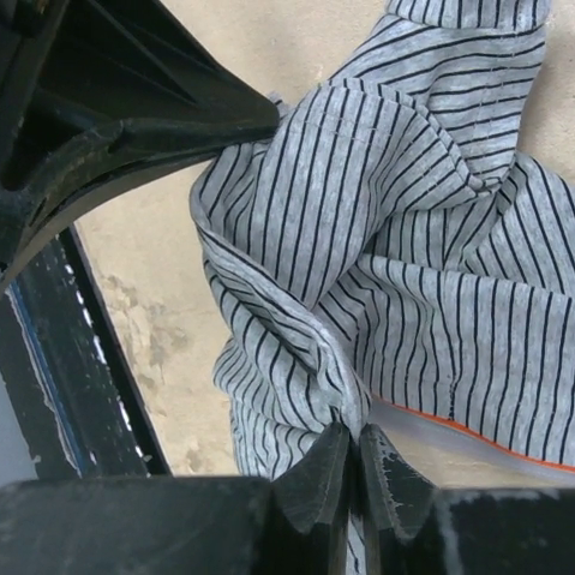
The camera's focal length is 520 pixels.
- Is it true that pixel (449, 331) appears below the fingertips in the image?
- No.
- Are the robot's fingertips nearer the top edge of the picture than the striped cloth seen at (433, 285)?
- No.
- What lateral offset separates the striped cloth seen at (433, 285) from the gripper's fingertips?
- About 1.2 in right.
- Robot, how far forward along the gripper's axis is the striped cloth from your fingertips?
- Around 2.5 in forward.
